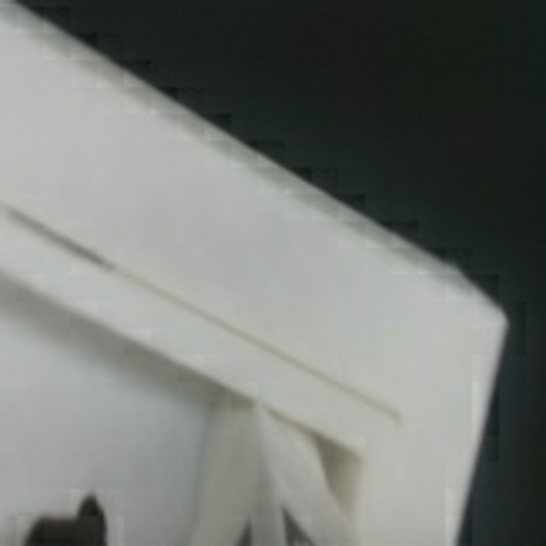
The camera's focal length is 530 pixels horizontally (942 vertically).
**Question:** Please compute the straight-line distance between the spot at pixel (x=175, y=65) and the spot at pixel (x=206, y=185). Give it in cm. Digits only.
**Answer:** 3.4

**Question:** From the camera, how far is the spot at pixel (x=470, y=299) in cm? Digits only.
**Answer:** 11.9

**Question:** Of the spot at pixel (x=206, y=185) and the spot at pixel (x=175, y=65), which sits deeper in the scene?
**Answer:** spot at pixel (x=175, y=65)

**Question:** distance the spot at pixel (x=293, y=360) and the spot at pixel (x=360, y=159)
Give it in cm. Digits only.
**Answer:** 4.3

**Question:** The spot at pixel (x=360, y=159) or the spot at pixel (x=293, y=360): which one is nearer the camera?
**Answer:** spot at pixel (x=293, y=360)

**Question:** Which of these is closer to the viewer: the spot at pixel (x=473, y=400) or the spot at pixel (x=507, y=189)?
**Answer:** spot at pixel (x=473, y=400)

